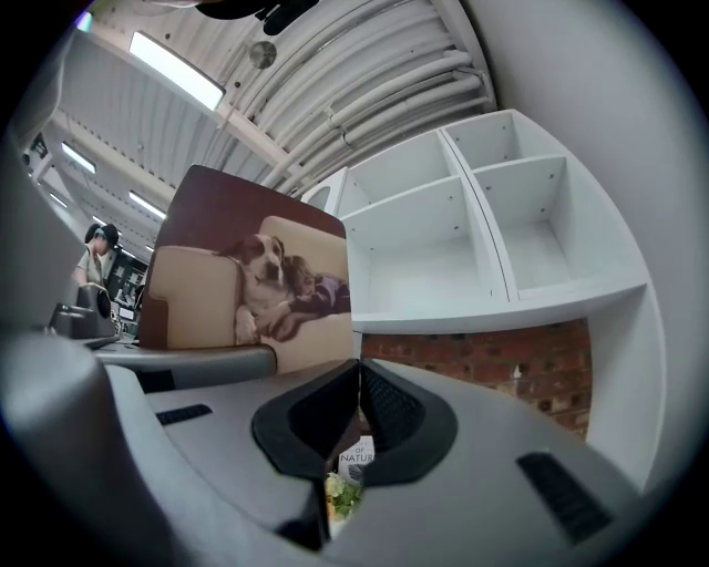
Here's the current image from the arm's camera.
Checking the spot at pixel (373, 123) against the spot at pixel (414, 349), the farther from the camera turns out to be the spot at pixel (373, 123).
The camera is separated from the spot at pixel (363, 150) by one hundred nine centimetres.
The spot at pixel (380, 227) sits fifty-four centimetres from the camera.
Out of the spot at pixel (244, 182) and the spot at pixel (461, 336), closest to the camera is the spot at pixel (244, 182).
